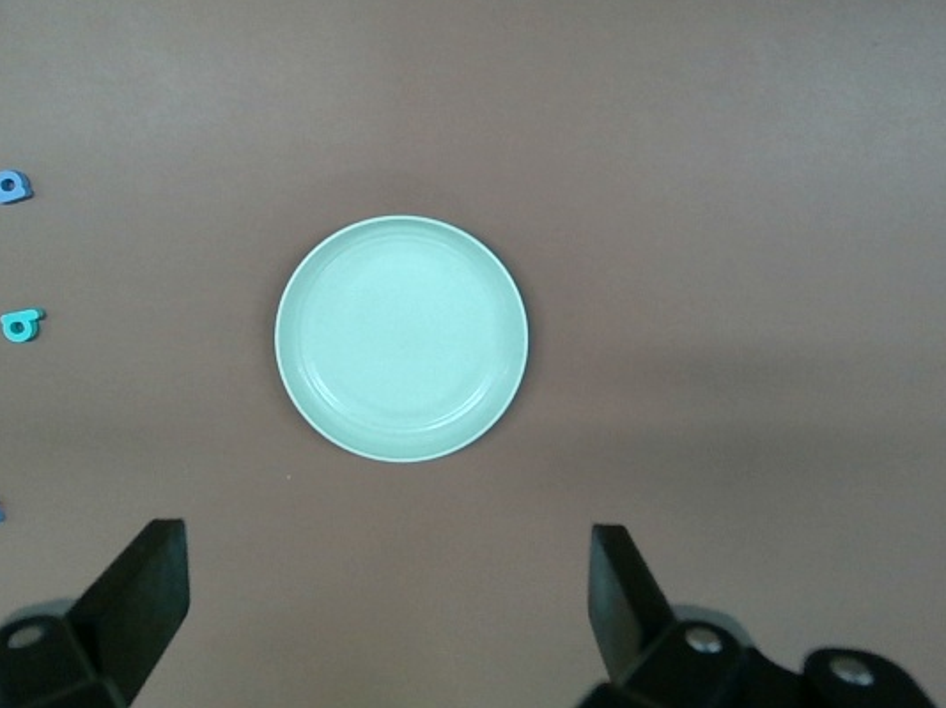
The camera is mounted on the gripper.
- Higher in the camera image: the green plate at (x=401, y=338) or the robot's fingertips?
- The green plate at (x=401, y=338).
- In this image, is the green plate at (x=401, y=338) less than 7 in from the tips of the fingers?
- No.
